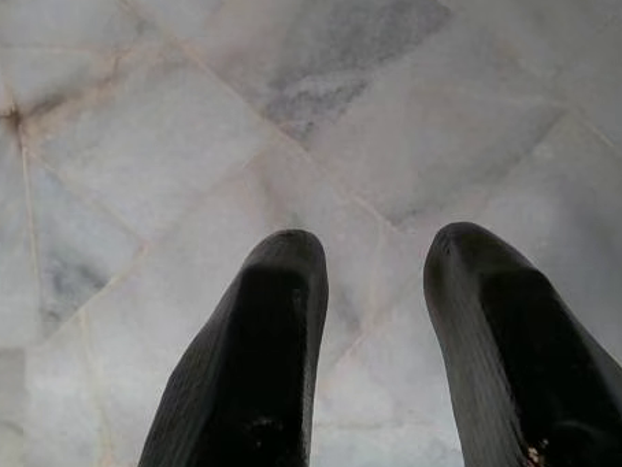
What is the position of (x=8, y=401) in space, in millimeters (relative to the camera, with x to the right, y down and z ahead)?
(-411, 229, 773)

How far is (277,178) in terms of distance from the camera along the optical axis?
0.703m

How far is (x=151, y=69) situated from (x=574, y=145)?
0.551 metres

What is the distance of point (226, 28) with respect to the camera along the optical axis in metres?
0.719

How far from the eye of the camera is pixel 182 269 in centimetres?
72.6

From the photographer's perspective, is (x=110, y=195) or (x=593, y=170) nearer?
(x=593, y=170)

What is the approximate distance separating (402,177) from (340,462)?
1.173ft

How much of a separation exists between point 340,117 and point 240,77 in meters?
0.143

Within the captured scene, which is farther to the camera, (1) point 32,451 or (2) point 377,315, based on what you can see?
(1) point 32,451

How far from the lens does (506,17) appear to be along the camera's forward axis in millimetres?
658

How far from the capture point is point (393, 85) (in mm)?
679

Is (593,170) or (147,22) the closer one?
(593,170)

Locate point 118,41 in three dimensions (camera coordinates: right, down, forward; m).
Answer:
(-0.262, -0.262, 0.749)

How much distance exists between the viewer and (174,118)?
2.394ft

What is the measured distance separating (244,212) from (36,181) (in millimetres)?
303

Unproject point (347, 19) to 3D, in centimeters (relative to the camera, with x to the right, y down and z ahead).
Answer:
(4.6, -27.4, 69.2)

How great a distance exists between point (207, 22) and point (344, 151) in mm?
254

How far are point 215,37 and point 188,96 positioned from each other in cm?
8.6

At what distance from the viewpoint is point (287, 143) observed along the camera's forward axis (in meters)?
0.702

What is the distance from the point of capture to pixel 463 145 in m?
0.662

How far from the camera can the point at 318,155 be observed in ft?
2.277
